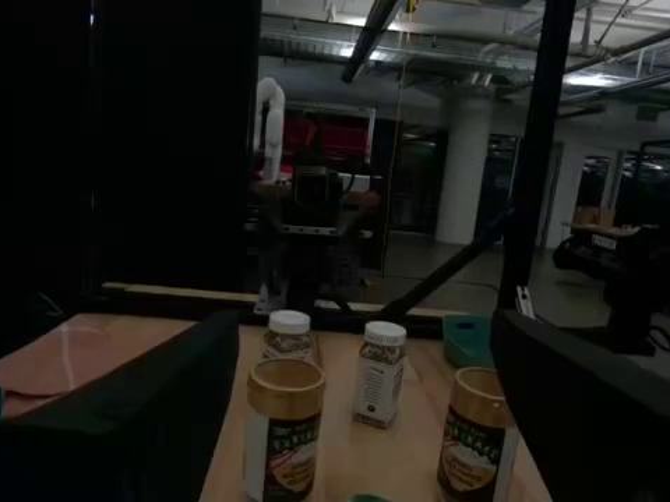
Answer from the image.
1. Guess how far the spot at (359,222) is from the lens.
approximately 61 cm
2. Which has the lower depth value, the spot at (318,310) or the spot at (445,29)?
the spot at (318,310)
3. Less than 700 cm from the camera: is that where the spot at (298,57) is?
yes
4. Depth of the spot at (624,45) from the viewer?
approximately 463 cm
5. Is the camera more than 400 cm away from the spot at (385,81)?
yes
